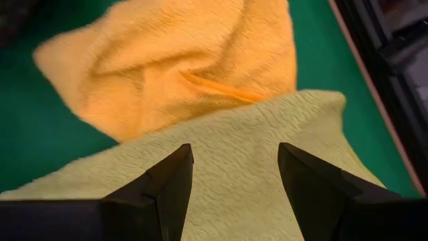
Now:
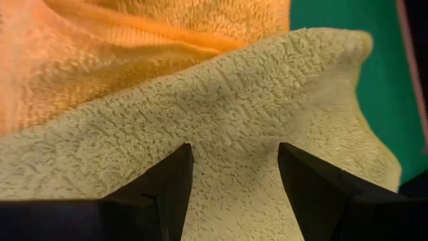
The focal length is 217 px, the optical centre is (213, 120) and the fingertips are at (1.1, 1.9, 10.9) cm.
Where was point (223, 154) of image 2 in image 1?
[260, 163]
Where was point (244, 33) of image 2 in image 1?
[268, 92]
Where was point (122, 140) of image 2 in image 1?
[197, 145]
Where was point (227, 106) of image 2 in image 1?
[264, 130]
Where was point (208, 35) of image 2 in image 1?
[247, 92]
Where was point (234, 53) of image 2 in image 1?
[263, 102]
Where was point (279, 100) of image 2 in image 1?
[295, 129]
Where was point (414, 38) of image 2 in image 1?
[381, 97]
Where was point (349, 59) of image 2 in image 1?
[334, 107]
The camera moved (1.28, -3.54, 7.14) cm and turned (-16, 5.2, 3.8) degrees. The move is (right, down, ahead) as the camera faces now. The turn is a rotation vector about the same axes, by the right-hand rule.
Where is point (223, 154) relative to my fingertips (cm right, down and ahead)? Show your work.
Same point in image 1: (260, 163)
Lens distortion: small
With the camera's turn undone = (260, 163) rotated by (16, -5.2, -3.8) degrees = (240, 99)
Shift in y = 99 - 154 = -55 px
Pixels from centre = 99 - 120 = -21 px
Depth = (focal length · move down - pixels from centre · move ahead) / shift = (217 · (-3.54) - (-21) · 7.14) / (-55) = (-768.18 - (-149.94)) / (-55) = -618.24 / (-55) = 11.2 cm
Right of the camera = (x - centre x) · depth / focal length = (223 - 213) · 11.2 / 217 = 0.5 cm
Down from the camera = (y - centre y) · depth / focal length = (154 - 120) · 11.2 / 217 = 1.8 cm
From the fingertips = (right, down, depth) - fingertips = (0.5, 1.8, 11.2) - (1.1, 1.9, 10.9) = (-0.6, -0.1, 0.3) cm
Between the fingers? yes
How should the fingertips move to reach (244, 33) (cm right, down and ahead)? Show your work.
Same point in image 1: (268, 92)
Lens distortion: small
With the camera's turn undone = (268, 92) rotated by (16, -5.2, -3.8) degrees = (247, 24)
Shift in y = 24 - 33 = -9 px, too small to triangulate
Depth by eye ≈ 11.8 cm
Right of the camera = (x - centre x) · depth / focal length = (244 - 213) · 11.8 / 217 = 1.7 cm
Down from the camera = (y - centre y) · depth / focal length = (33 - 120) · 11.8 / 217 = -4.7 cm
From the fingertips = (right, down, depth) - fingertips = (1.7, -4.7, 11.8) - (1.1, 1.9, 10.9) = (0.6, -6.6, 0.9) cm
Between the fingers? no
